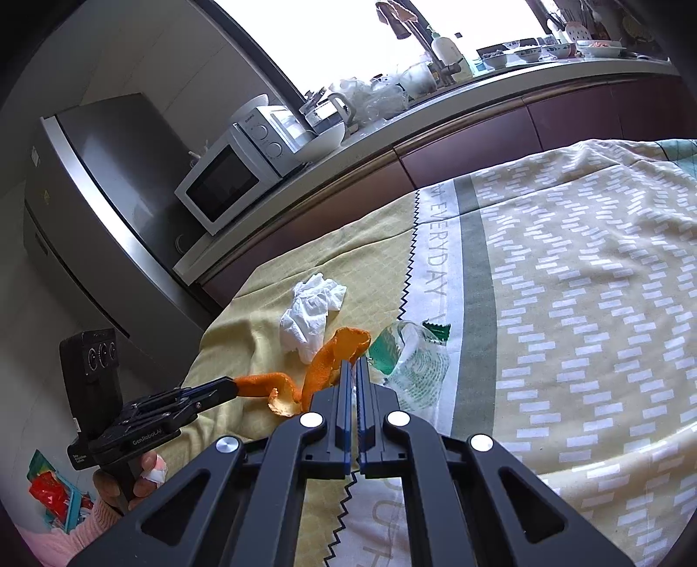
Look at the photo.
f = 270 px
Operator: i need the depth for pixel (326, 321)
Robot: 9.8 inches.
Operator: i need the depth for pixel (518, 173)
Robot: 8.5 inches.
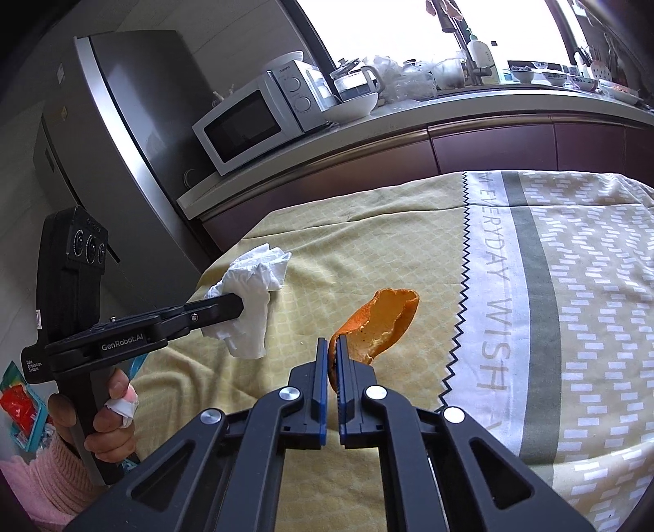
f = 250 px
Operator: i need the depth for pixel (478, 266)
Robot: 6.7 inches.
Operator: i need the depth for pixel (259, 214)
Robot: 26.6 inches.
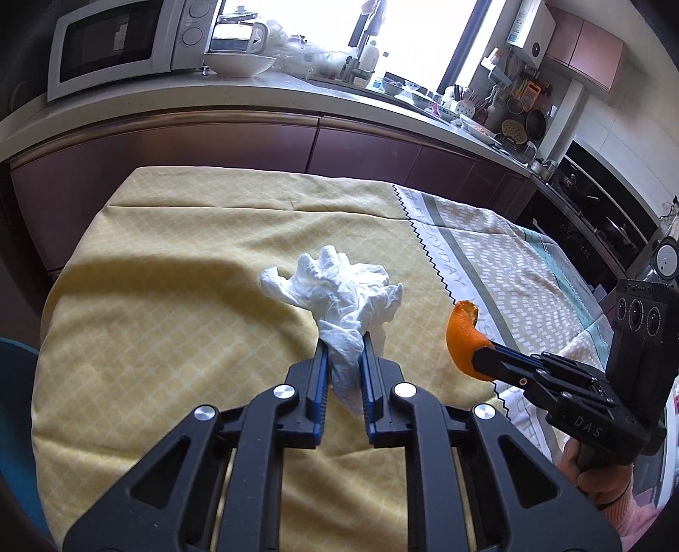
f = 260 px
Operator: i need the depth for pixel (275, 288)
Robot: 5.3 inches.
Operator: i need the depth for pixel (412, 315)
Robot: 8.6 inches.
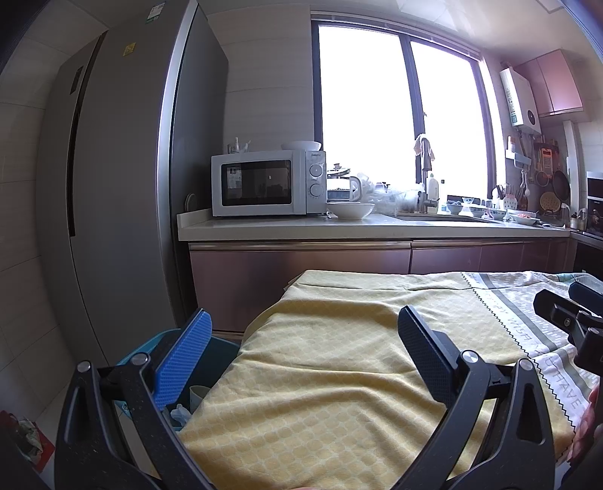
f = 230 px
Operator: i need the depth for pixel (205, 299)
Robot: 28.2 inches.
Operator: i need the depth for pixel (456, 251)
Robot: 27.5 inches.
